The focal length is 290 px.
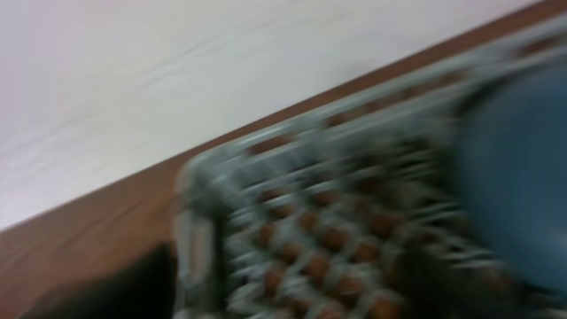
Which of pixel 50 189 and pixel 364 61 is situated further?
pixel 50 189

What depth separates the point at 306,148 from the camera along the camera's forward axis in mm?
344

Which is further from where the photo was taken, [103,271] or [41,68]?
[103,271]

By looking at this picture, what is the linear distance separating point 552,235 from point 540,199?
0.84 inches

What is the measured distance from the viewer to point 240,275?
331mm

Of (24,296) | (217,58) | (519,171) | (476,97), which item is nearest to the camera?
(519,171)

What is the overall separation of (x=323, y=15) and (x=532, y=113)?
0.807 feet

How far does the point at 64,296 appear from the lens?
432 mm

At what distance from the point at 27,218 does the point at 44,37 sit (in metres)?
0.428

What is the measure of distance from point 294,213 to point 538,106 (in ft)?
0.803

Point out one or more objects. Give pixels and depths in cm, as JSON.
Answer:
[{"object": "blurred dark blue plate", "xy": [518, 177], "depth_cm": 19.1}]

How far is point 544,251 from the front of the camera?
177mm

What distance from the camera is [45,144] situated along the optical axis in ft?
1.421

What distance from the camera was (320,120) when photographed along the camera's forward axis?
31.3 cm

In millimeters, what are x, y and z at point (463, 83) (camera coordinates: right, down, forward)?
(185, -75, 288)

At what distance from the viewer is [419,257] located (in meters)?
0.275

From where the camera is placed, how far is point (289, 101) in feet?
1.484

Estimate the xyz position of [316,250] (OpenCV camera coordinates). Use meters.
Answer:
(0.040, 0.102, 0.319)
